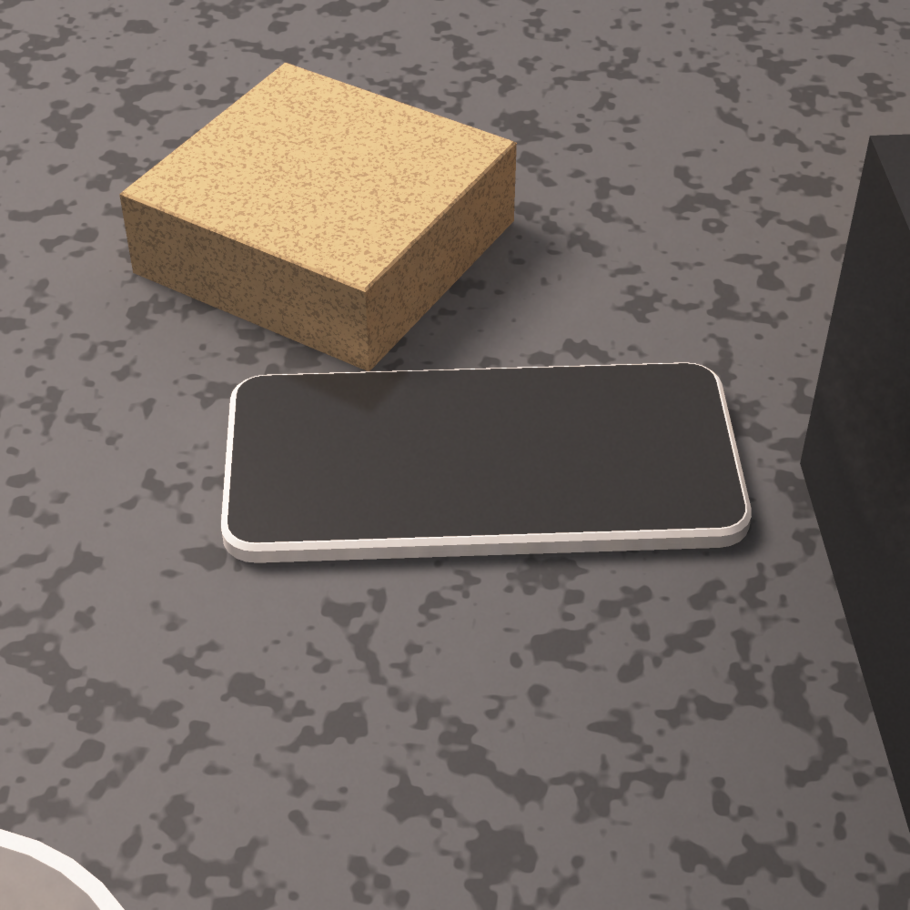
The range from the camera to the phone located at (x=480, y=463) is 19.6 inches.
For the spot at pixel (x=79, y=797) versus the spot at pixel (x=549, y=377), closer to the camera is the spot at pixel (x=79, y=797).
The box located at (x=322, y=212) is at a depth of 21.3 inches.
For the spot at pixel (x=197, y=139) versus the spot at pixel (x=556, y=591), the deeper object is the spot at pixel (x=197, y=139).
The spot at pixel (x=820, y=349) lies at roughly 21.5 inches from the camera.
